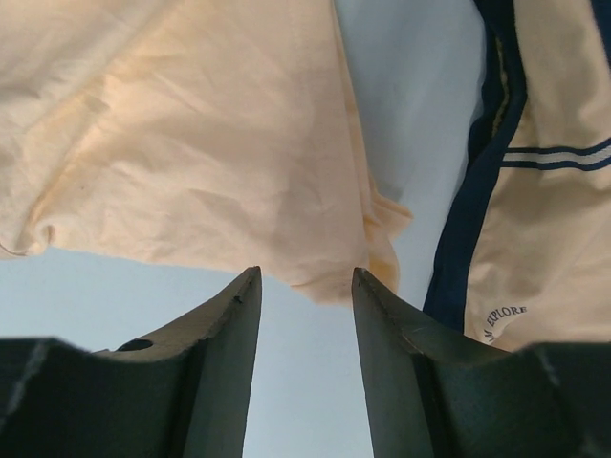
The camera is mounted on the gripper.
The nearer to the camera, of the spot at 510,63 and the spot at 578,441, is the spot at 578,441.
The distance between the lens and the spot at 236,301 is 10.4 centimetres.
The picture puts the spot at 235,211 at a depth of 18.1 centimetres.
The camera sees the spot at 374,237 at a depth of 16.9 centimetres.
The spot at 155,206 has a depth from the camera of 19.0 centimetres.
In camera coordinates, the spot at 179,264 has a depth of 20.3 centimetres.
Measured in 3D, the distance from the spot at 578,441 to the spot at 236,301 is 8.5 centimetres.
